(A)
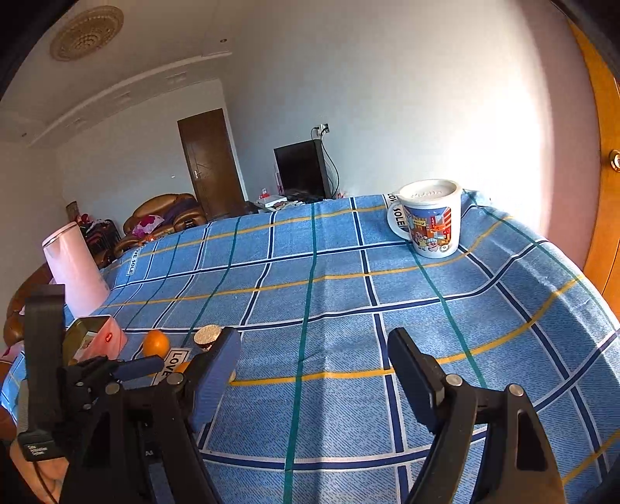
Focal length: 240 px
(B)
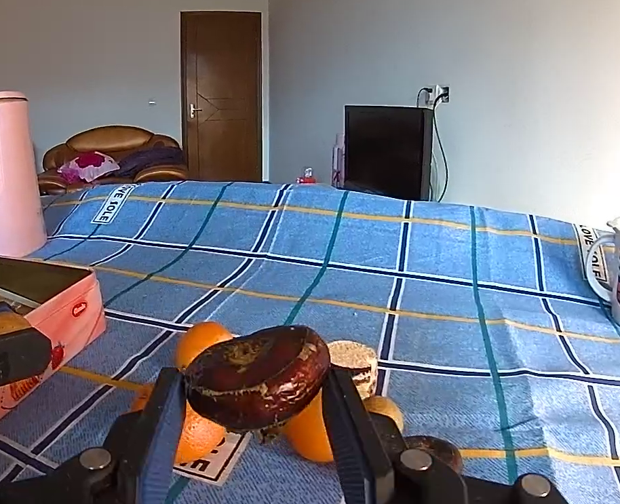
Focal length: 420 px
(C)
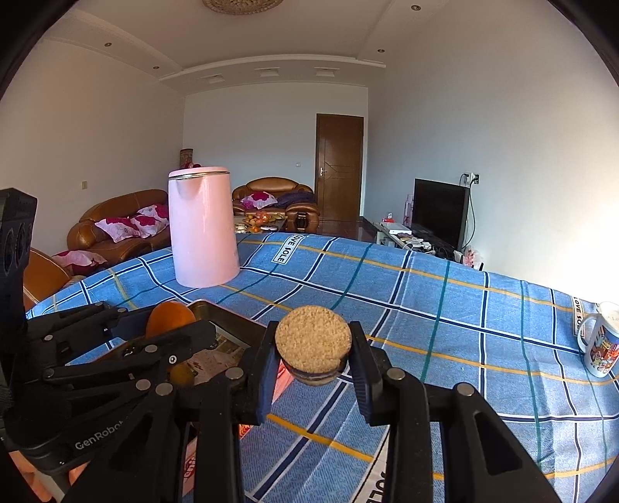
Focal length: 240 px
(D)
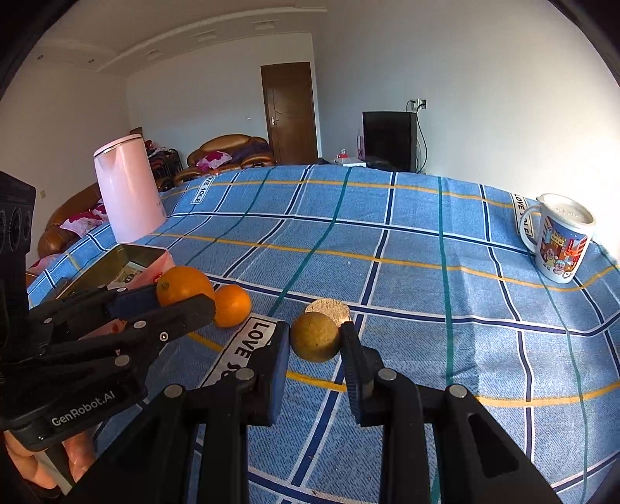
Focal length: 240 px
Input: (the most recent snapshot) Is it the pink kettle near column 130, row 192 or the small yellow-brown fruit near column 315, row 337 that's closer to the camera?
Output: the small yellow-brown fruit
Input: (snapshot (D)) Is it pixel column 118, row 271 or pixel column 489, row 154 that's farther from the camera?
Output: pixel column 489, row 154
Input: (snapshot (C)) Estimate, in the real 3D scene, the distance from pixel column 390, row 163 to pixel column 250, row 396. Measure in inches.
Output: 133.1 in
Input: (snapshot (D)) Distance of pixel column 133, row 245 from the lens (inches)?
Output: 10.4 in
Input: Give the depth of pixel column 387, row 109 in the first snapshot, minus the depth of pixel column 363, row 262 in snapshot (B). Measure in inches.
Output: 23.6 in
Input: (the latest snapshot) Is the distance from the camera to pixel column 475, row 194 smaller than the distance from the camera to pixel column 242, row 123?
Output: yes
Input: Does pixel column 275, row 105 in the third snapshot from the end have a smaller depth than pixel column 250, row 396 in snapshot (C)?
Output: no
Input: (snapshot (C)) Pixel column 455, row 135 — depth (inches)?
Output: 56.4 in
